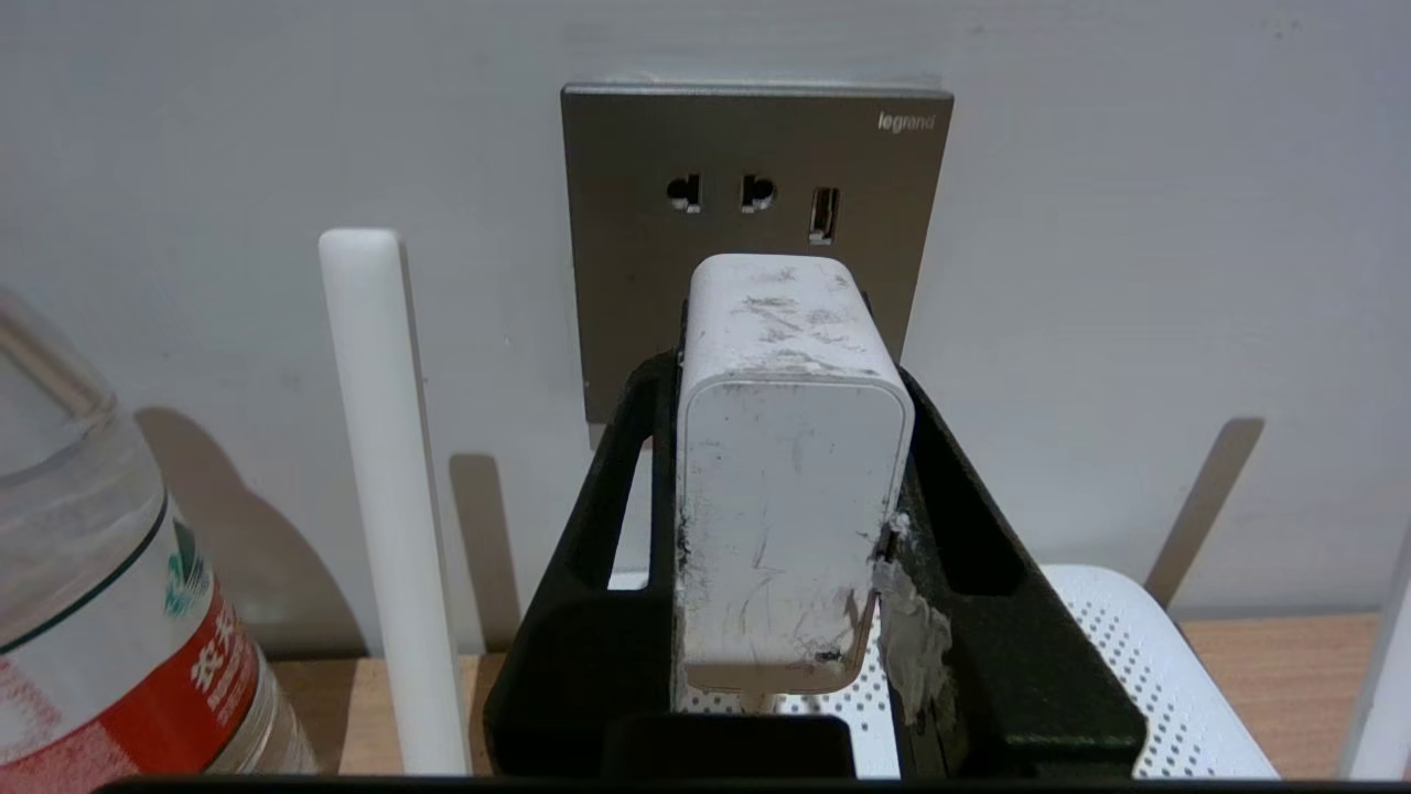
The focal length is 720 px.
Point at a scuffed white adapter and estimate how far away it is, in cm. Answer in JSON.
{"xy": [792, 473], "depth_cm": 9.2}
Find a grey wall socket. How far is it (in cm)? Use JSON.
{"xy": [756, 208], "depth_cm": 17.4}
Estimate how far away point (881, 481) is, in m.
0.092
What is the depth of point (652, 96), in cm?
15.9
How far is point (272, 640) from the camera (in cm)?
25.0
